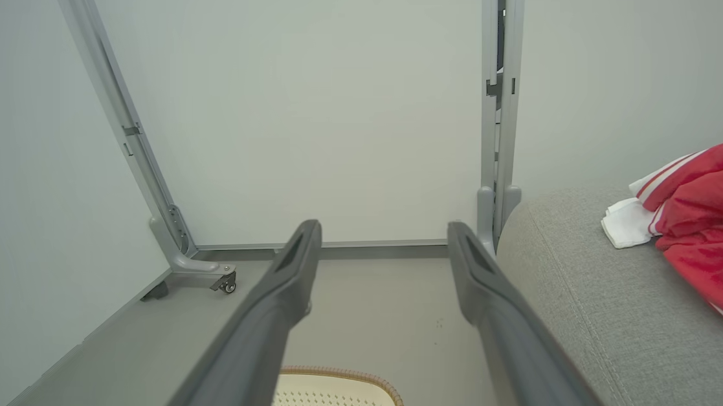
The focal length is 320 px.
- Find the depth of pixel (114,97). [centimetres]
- Roughly 86.1 centimetres
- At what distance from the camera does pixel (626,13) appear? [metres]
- Roughly 0.605 metres
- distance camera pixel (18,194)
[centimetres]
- Roughly 63.3 centimetres
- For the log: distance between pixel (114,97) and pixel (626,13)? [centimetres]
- Roughly 124.1 centimetres
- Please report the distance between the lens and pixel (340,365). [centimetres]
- Roughly 67.3 centimetres
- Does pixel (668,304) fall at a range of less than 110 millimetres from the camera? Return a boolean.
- False
